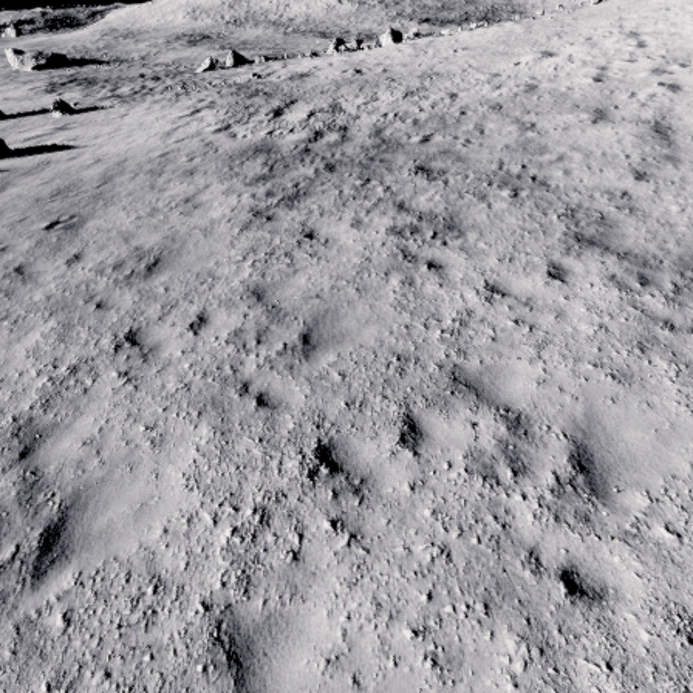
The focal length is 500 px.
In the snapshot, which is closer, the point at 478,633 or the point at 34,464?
the point at 478,633

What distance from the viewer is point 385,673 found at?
3860mm

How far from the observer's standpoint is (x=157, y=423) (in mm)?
6338

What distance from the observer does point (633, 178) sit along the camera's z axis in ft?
34.5

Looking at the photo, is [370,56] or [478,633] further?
[370,56]

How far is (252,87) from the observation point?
28633 millimetres

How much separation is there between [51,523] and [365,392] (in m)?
3.97

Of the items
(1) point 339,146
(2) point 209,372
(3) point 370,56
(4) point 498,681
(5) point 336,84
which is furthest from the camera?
(3) point 370,56

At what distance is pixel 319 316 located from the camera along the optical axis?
26.1ft

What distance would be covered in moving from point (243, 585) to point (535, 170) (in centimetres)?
1074

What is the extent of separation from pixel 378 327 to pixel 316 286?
1611 millimetres

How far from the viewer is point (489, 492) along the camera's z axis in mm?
5148

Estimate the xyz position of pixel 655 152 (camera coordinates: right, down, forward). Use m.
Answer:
(6.81, -4.20, 11.49)

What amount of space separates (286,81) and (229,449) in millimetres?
28013

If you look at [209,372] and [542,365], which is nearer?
[542,365]

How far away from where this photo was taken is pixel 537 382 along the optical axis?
6323 millimetres

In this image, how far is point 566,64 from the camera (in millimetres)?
19718

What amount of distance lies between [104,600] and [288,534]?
1.88 metres

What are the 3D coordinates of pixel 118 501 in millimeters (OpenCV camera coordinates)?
(-2592, 1783, 5450)

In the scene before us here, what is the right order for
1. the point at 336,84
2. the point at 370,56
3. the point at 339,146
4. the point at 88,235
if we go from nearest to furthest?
1. the point at 88,235
2. the point at 339,146
3. the point at 336,84
4. the point at 370,56

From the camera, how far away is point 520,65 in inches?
838

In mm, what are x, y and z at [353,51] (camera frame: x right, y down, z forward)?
(563, -23362, 42658)

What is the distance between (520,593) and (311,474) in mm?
2451
